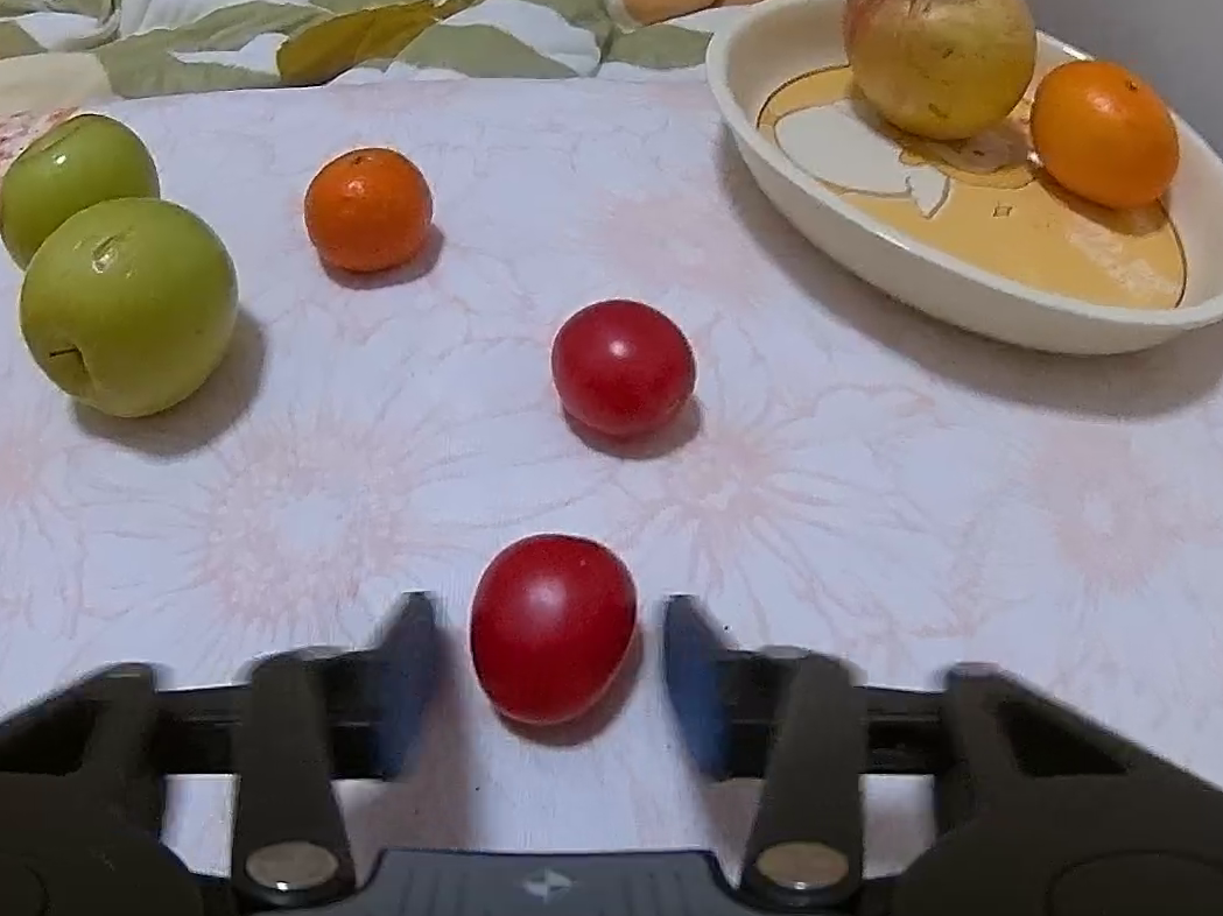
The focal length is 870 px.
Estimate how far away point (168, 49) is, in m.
0.706
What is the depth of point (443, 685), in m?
0.160
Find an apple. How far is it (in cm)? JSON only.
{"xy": [133, 293], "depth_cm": 17.7}
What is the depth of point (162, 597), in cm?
17.1
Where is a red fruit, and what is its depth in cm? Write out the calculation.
Pixel: (554, 604)
Edge pixels: (470, 629), (634, 629)
Span in pixels = 634 − 470 = 164 px
Actual span ≈ 2.6 cm
Depth = focal length × actual span / span in pixels = 870 × 2.6 / 164 = 13.8 cm
